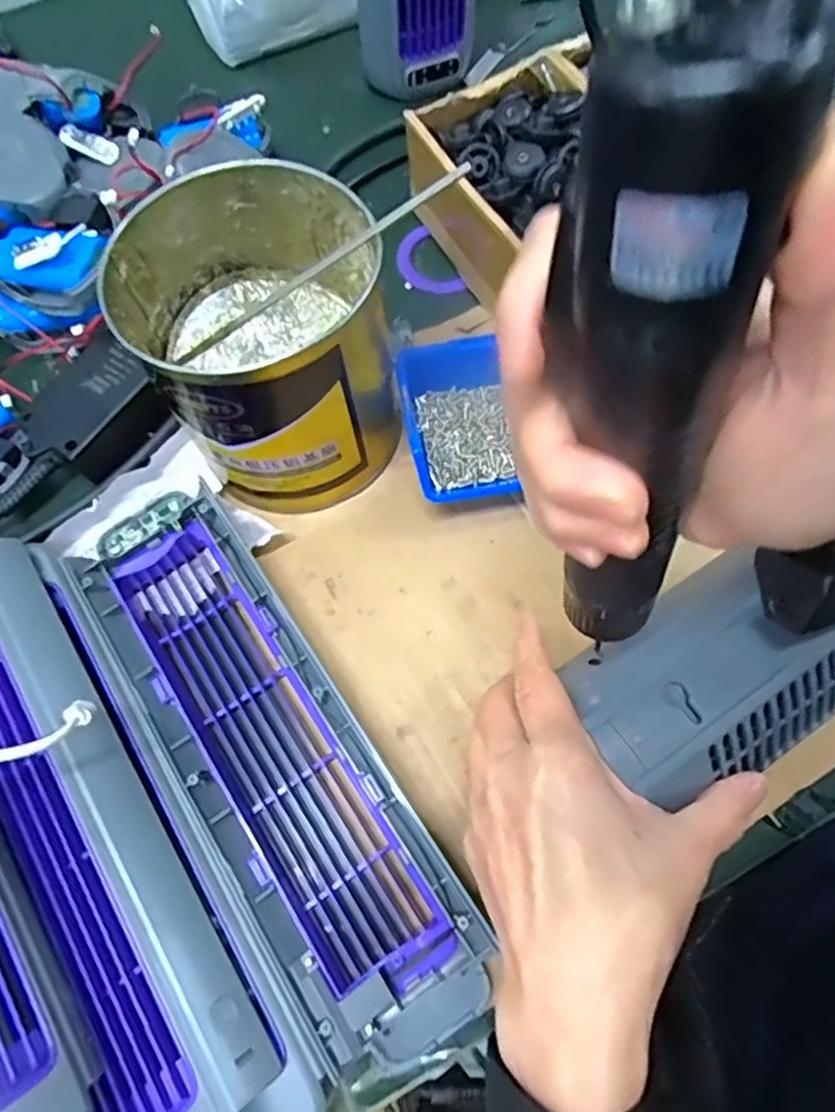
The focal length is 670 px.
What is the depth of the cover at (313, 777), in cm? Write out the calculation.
Edge pixels: (162, 533), (439, 1050)
Actual span ≈ 28.1 cm
Apparent span = √((439 - 162)² + (1050 - 533)²) = 587 px
Distance = focal length × actual span / apparent span = 670 × 28.1 / 587 = 32.1 cm
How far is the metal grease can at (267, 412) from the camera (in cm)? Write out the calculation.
Edge pixels: (265, 159), (267, 511)
Actual span ≈ 18.1 cm
Apparent span = √((267 - 265)² + (511 - 159)²) = 352 px
Distance = focal length × actual span / apparent span = 670 × 18.1 / 352 = 34.5 cm
